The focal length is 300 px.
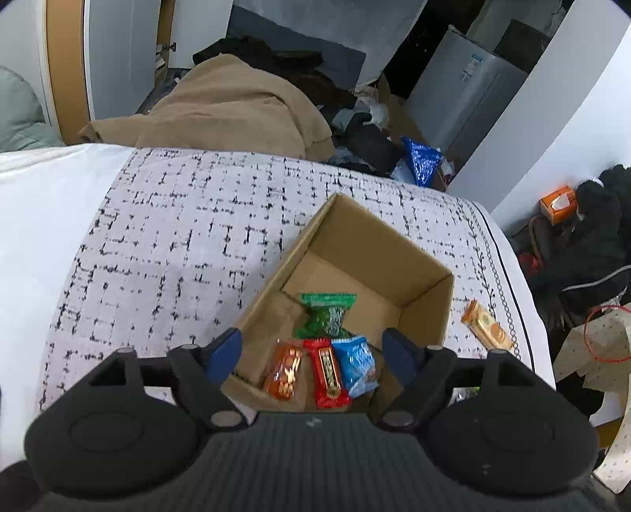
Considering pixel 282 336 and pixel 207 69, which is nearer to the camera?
pixel 282 336

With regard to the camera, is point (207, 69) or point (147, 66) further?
point (147, 66)

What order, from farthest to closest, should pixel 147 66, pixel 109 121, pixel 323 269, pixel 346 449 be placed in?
pixel 147 66
pixel 109 121
pixel 323 269
pixel 346 449

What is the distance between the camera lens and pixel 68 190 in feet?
0.97

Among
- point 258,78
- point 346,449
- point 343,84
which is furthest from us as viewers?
point 343,84

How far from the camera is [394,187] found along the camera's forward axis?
18.87 inches

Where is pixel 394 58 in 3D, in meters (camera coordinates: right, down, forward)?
(0.556, -1.374, 1.573)

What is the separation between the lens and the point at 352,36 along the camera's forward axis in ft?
4.62

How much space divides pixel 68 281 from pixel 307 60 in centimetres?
161.9

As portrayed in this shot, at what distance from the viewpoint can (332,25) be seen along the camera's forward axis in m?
1.34

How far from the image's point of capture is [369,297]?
13.83 inches

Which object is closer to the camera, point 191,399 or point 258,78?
point 191,399

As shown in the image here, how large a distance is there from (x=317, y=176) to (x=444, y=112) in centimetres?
113.3

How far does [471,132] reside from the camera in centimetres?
115.7

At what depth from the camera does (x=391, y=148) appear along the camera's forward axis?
4.231ft

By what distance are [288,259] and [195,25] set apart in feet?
5.59

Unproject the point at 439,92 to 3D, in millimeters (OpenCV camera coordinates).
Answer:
(639, -857, 1199)

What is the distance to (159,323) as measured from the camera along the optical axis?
25.8cm

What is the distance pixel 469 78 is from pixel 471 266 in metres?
1.08

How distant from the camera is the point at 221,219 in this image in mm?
346

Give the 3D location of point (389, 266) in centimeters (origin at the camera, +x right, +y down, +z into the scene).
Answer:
(8.6, 0.5, 32.0)

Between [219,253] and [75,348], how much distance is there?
195mm

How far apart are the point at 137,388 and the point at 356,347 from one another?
24.0 cm
